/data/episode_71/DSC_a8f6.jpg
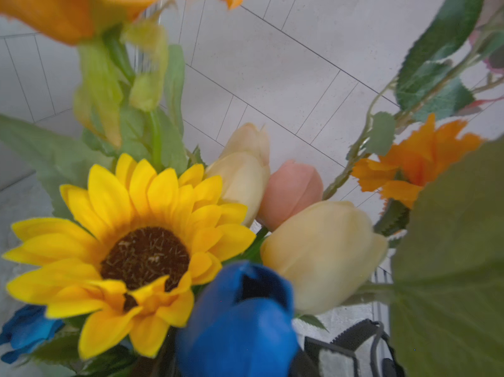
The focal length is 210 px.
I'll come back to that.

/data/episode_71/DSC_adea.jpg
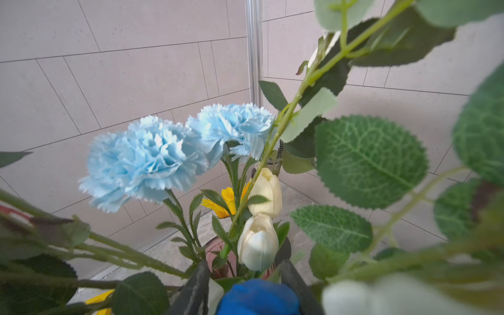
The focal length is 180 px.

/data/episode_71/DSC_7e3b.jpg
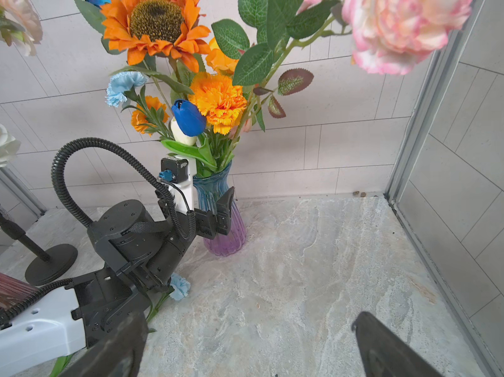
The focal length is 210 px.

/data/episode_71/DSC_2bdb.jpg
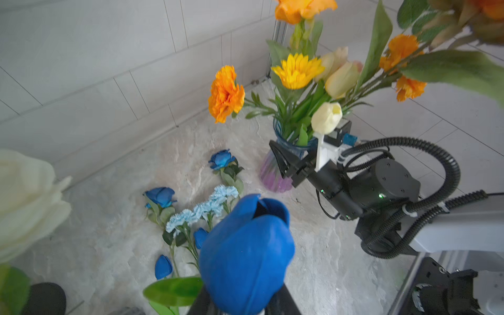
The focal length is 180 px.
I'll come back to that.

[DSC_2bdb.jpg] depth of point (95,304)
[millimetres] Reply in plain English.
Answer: Approximately 347 mm.
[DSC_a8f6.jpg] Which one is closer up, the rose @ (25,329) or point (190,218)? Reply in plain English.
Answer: It looks like point (190,218) is nearer.
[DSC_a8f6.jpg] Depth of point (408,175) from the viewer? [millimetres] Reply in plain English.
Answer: I'd say 109 mm.
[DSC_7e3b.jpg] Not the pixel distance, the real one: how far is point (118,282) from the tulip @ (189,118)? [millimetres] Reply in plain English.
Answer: Approximately 228 mm.
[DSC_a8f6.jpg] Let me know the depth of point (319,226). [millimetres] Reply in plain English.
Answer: Close to 80 mm.
